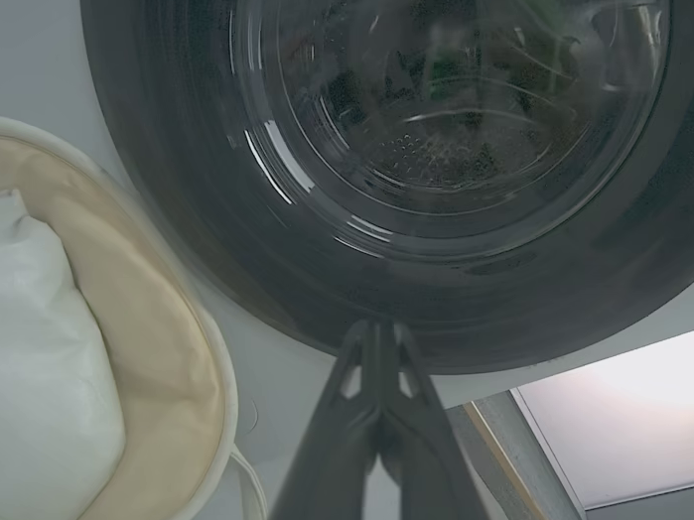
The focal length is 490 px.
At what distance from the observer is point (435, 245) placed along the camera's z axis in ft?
1.44

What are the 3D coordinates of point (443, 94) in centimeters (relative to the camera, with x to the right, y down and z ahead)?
(7.8, -13.3, 39.3)

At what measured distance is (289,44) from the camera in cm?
39.7

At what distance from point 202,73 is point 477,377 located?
0.36 meters

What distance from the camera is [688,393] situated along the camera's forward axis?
157.6 centimetres

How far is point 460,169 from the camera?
41.5 cm

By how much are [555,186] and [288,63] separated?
239 mm

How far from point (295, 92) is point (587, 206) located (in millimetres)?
256

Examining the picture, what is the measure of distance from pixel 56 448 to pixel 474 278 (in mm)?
377

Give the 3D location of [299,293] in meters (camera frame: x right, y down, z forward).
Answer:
(-0.042, 0.030, 0.433)

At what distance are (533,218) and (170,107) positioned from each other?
30.1 centimetres

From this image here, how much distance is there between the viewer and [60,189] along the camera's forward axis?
442mm

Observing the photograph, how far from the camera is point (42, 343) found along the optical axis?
17.50 inches

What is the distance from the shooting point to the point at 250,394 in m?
0.56

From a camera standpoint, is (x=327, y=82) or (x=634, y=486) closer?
(x=327, y=82)

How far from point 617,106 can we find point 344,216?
0.24m

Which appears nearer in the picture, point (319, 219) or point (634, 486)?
point (319, 219)

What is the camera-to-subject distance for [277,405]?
563mm

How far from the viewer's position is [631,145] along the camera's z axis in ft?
1.14

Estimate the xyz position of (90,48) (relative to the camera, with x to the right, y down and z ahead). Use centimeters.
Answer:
(-18.7, -15.5, 37.5)
